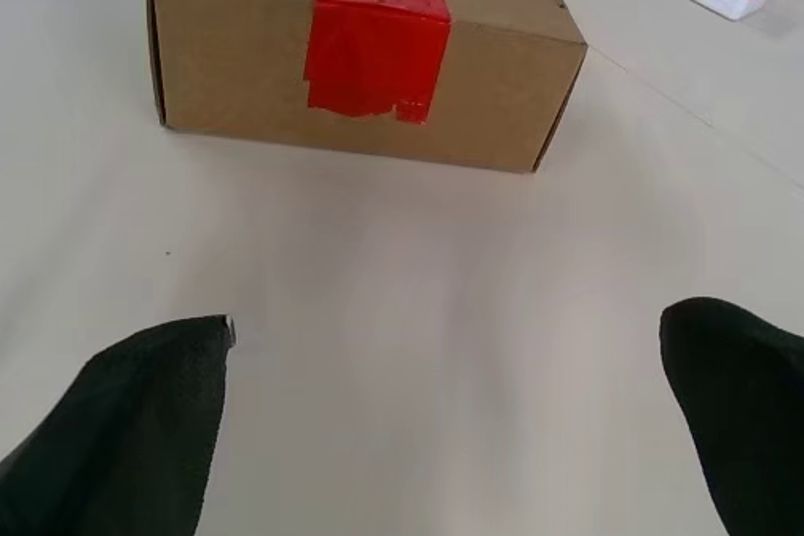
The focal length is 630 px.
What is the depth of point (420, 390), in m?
0.185
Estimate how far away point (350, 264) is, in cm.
21.3
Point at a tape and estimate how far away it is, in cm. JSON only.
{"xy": [377, 32], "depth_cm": 21.6}
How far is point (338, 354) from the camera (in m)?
0.187
